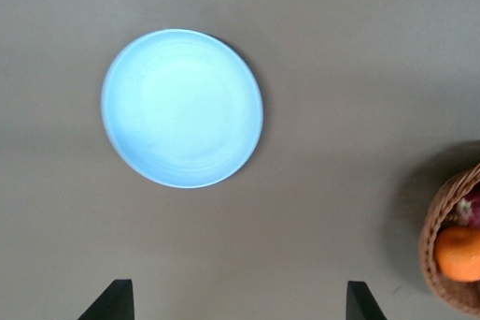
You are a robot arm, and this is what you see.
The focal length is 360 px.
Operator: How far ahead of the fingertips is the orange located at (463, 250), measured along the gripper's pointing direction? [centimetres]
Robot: 27.1
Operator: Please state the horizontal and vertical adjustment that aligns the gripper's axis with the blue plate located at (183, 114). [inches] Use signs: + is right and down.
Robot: (-3.7, -3.9)
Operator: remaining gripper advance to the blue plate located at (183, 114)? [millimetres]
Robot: 315
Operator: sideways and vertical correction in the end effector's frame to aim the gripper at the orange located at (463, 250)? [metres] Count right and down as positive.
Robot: (0.256, 0.066)
